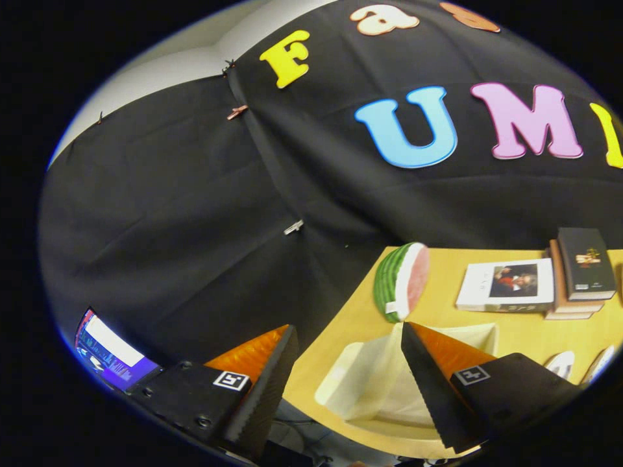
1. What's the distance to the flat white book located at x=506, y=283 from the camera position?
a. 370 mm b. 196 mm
a
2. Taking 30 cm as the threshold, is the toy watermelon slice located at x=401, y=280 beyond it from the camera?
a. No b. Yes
b
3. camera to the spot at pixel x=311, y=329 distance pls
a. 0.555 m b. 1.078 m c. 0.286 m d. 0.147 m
b
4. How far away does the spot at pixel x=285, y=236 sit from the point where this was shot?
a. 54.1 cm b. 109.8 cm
b
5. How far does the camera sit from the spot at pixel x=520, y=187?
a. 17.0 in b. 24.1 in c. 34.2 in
a
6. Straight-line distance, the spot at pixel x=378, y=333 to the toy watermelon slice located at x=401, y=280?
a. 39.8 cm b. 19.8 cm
b
